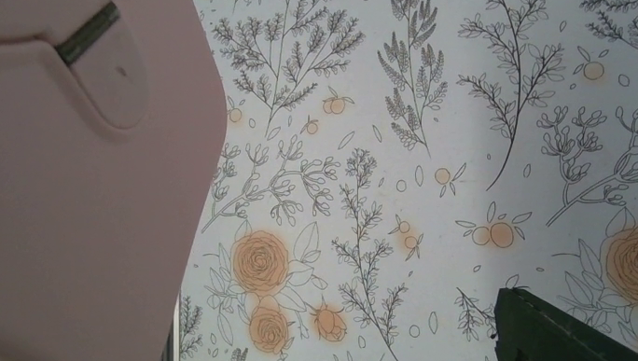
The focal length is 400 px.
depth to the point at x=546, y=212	8 inches
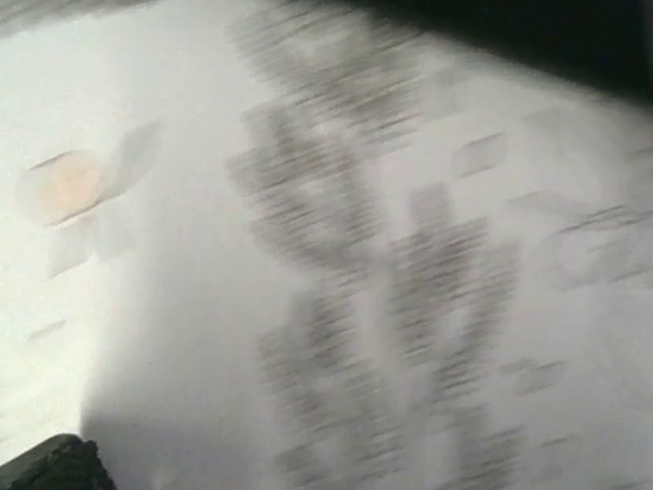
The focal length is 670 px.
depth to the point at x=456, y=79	4 inches
